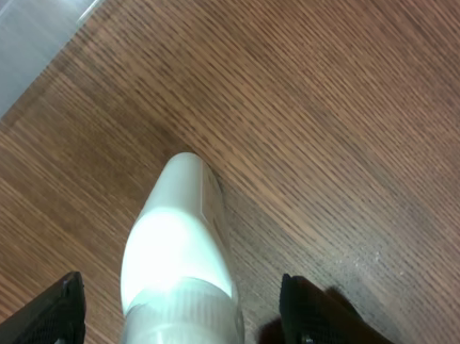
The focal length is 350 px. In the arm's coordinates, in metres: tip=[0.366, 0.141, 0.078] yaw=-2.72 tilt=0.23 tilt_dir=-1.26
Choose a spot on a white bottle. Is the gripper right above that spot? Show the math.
White bottle: at (177, 285)
Spot straight below the gripper: (191, 290)
Gap right in the image ≈ -0.003 m
Gap up in the image ≈ 0.007 m
Image right, in the arm's axes = (cos(yaw), sin(yaw)) = (cos(-2.72), sin(-2.72)) = (-0.912, -0.409)
Image up, in the arm's axes = (-sin(yaw), cos(yaw)) = (0.409, -0.912)
Move = gap right · image right + gap up · image up = -0.003 · (-0.912, -0.409) + 0.007 · (0.409, -0.912) = (0.006, -0.005) m
Target = tip + move = (0.366, 0.141) + (0.006, -0.005) = (0.372, 0.136) m
Length of the move = √(0.006² + (-0.005)²) = 0.008 m
Lined up (within 0.02 m)? 0.008 < 0.02, so yes
